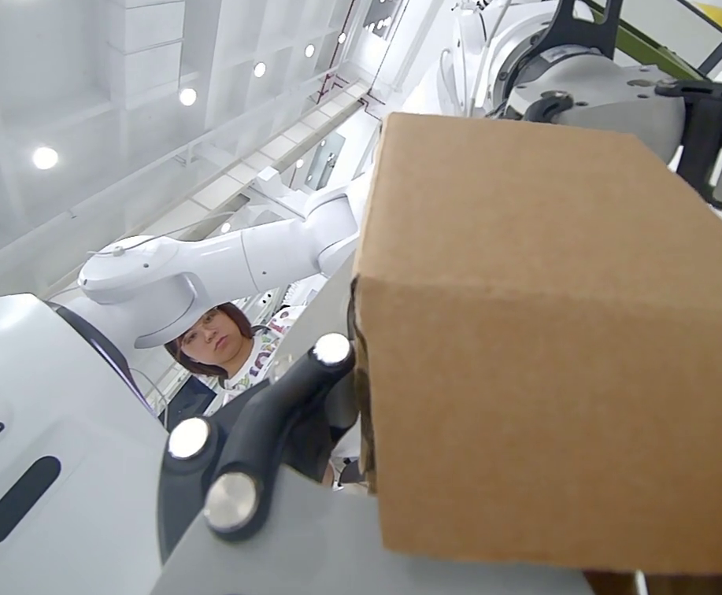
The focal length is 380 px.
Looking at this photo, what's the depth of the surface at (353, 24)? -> 5637mm
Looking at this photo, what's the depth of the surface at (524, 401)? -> 56mm
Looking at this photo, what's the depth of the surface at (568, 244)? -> 64mm
